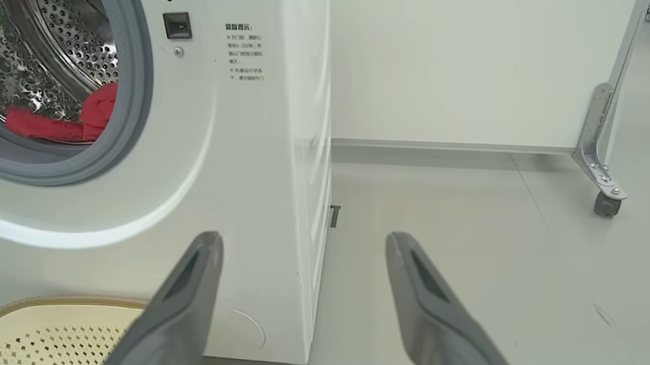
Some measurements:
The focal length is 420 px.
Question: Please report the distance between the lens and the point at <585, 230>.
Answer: Looking through the camera, the point at <585, 230> is about 0.823 meters away.

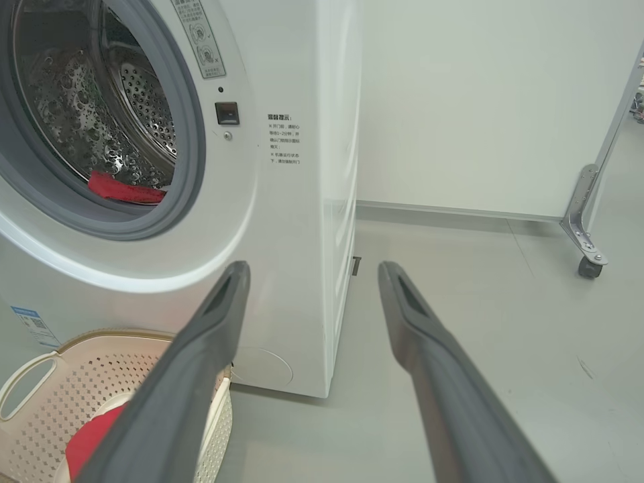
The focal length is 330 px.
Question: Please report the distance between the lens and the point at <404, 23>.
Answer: Looking through the camera, the point at <404, 23> is about 0.676 meters away.

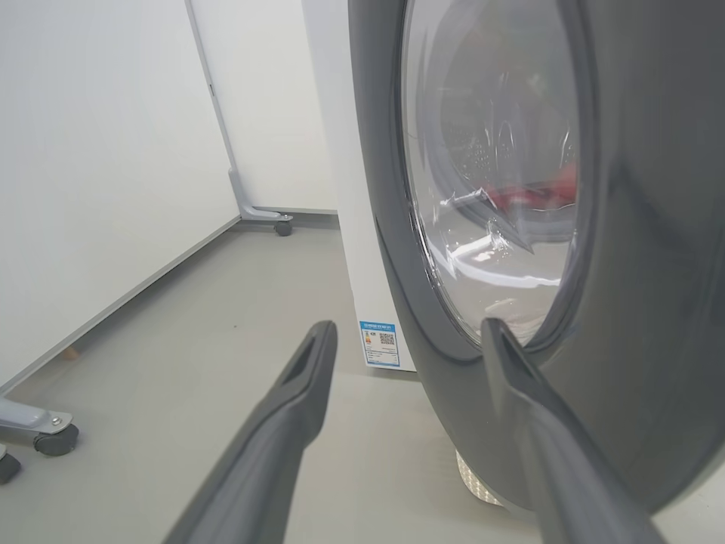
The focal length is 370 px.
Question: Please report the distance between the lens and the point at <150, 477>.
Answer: Looking through the camera, the point at <150, 477> is about 0.571 meters away.

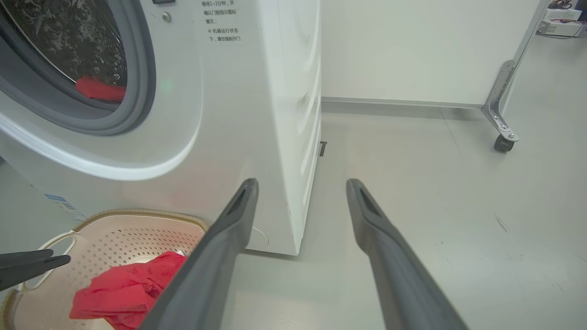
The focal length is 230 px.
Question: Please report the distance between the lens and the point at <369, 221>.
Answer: Looking through the camera, the point at <369, 221> is about 0.079 meters away.

